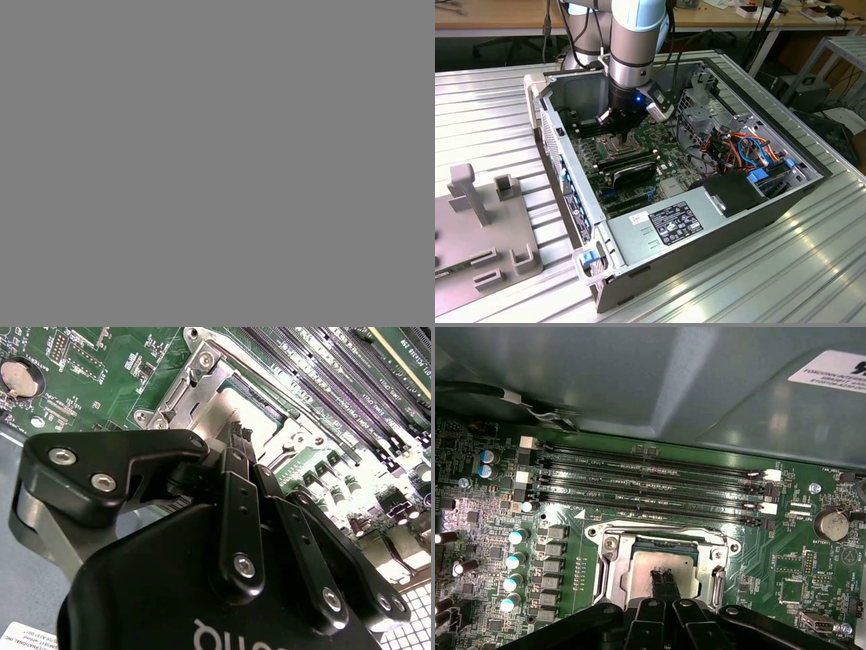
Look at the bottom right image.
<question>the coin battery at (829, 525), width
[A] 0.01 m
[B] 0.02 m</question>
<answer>B</answer>
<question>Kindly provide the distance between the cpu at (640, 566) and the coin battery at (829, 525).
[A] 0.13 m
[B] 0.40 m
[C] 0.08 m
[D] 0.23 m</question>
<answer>A</answer>
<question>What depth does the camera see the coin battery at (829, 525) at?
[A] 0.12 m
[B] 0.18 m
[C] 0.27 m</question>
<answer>B</answer>
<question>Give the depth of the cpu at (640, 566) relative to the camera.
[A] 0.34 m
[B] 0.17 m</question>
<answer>B</answer>
